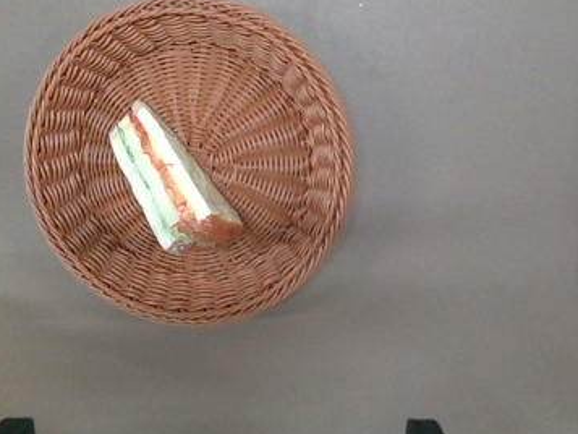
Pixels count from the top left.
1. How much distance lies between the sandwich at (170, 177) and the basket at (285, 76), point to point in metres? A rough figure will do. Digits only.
0.14
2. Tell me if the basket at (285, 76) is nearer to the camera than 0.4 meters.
nope
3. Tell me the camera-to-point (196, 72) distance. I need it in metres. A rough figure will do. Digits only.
0.58
